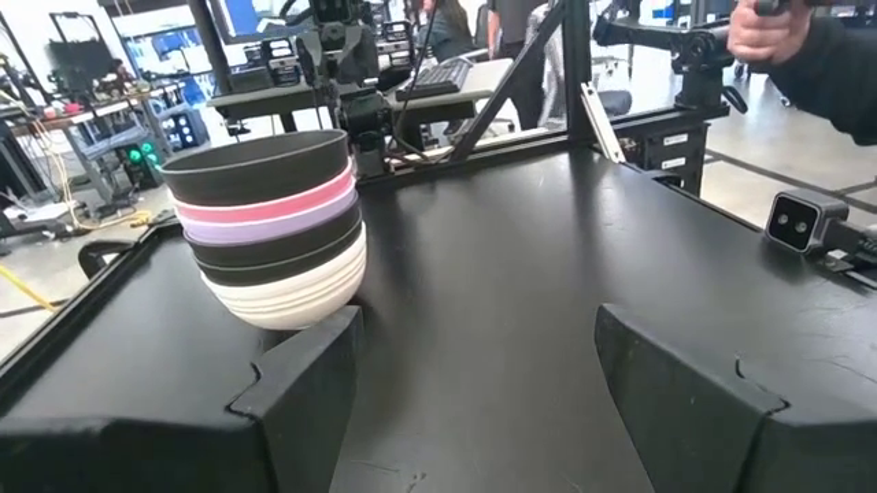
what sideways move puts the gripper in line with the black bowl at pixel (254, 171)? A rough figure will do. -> left: 14 centimetres
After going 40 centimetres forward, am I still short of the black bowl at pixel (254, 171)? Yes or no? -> no
